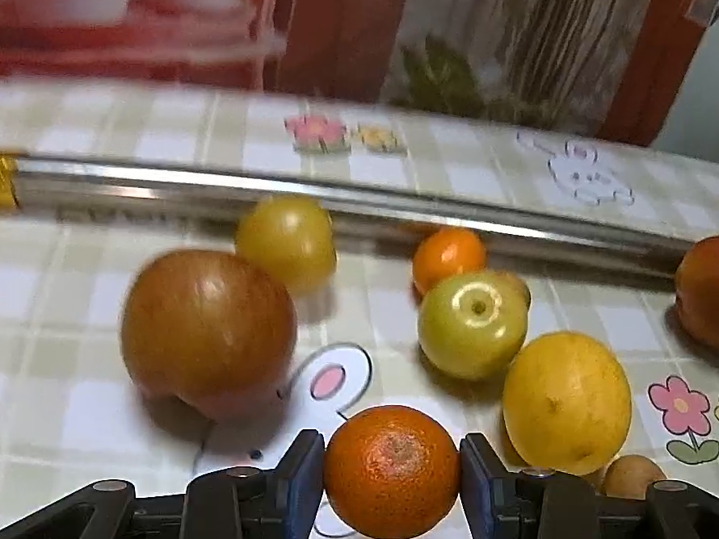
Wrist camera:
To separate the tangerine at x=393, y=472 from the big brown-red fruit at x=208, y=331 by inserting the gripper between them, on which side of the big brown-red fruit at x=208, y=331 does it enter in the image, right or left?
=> right
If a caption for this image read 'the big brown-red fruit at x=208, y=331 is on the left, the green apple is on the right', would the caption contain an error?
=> no
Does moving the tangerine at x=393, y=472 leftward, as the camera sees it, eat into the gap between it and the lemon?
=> no
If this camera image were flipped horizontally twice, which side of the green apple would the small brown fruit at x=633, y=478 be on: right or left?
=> right
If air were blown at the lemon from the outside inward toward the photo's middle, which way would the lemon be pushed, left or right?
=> left
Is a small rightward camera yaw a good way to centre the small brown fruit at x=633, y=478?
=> yes
